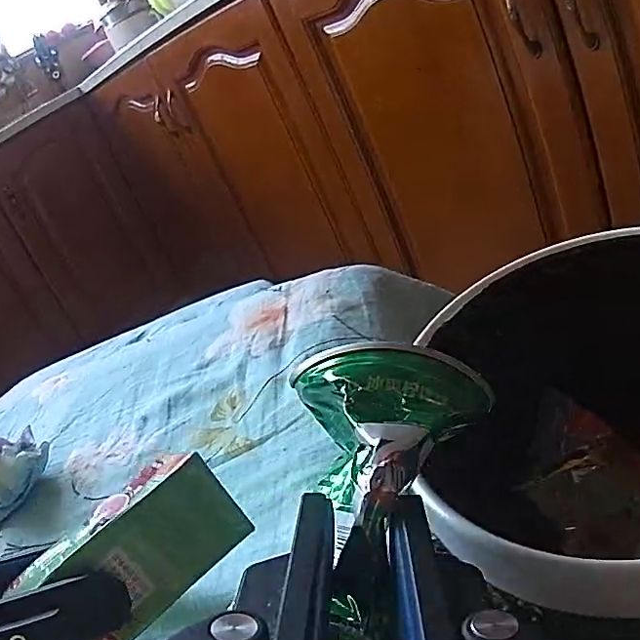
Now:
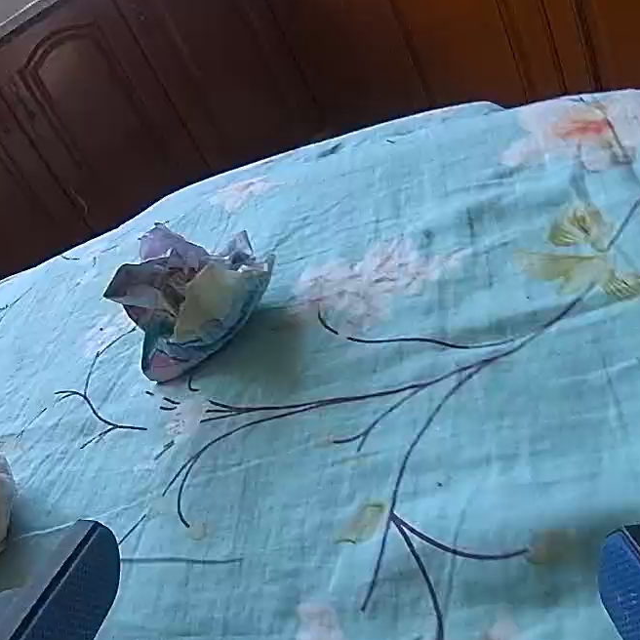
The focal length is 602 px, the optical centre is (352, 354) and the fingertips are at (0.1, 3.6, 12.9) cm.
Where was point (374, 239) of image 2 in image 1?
[115, 424]
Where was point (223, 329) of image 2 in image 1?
[14, 495]
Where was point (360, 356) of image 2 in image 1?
[86, 510]
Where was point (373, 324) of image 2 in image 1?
[97, 487]
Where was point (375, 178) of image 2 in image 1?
[129, 373]
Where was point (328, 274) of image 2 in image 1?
[84, 452]
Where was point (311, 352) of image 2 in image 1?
[64, 508]
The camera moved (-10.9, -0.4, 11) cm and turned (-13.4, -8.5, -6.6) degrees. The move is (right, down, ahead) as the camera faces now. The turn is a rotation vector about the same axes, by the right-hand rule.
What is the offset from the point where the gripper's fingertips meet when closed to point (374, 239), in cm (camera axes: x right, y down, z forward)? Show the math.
In image 1: (115, 424)
Lens distortion: too large to triangulate
Depth by eye ≈ 28.2 cm
Right of the camera = (x - centre x) * depth / focal length = (374 - 352) * 28.2 / 602 = 1.0 cm
Down from the camera = (y - centre y) * depth / focal length = (239 - 354) * 28.2 / 602 = -5.4 cm
From the fingertips = (right, down, depth) - fingertips = (1.0, -5.4, 28.2) - (0.1, 3.6, 12.9) = (0.9, -9.0, 15.3) cm
Between the fingers? no
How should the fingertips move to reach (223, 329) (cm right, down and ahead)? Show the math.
In image 1: (14, 495)
Lens distortion: too large to triangulate
Depth by eye ≈ 25.2 cm
Right of the camera = (x - centre x) * depth / focal length = (223 - 352) * 25.2 / 602 = -5.4 cm
Down from the camera = (y - centre y) * depth / focal length = (329 - 354) * 25.2 / 602 = -1.0 cm
From the fingertips = (right, down, depth) - fingertips = (-5.4, -1.0, 25.2) - (0.1, 3.6, 12.9) = (-5.5, -4.6, 12.3) cm
Between the fingers? no
